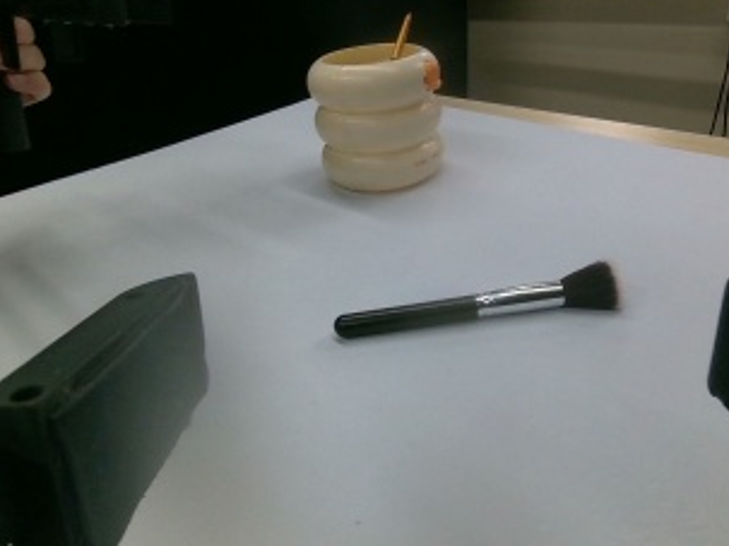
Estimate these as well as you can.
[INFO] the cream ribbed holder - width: 0.095 m
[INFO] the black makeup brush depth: 0.269 m
